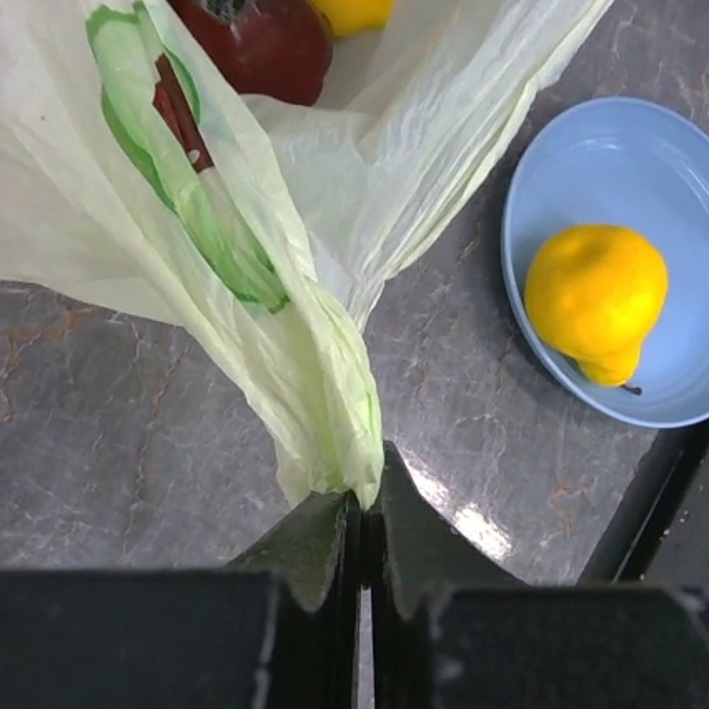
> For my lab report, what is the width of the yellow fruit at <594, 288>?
~0.068 m
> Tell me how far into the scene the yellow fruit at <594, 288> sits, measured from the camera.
~0.317 m
